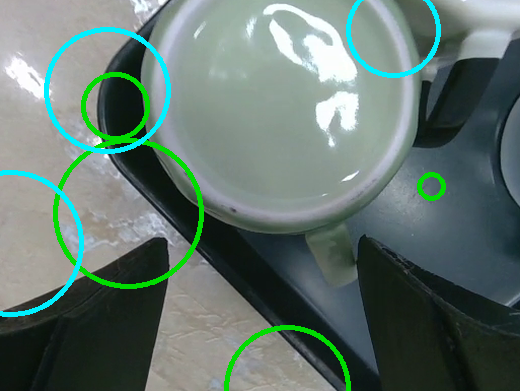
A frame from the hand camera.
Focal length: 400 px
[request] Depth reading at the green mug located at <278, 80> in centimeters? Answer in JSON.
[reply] {"result_cm": 10.6}
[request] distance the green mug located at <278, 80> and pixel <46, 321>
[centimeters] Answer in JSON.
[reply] {"result_cm": 7.7}
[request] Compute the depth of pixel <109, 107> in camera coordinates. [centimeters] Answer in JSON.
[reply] {"result_cm": 17.3}
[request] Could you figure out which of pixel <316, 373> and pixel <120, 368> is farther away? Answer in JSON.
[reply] {"result": "pixel <316, 373>"}
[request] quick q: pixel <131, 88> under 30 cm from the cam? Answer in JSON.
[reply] {"result": true}
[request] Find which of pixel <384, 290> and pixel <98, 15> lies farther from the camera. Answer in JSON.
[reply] {"result": "pixel <98, 15>"}
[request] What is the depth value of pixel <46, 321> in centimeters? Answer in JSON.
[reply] {"result_cm": 7.2}
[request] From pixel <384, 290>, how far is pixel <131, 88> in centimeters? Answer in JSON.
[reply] {"result_cm": 13.6}
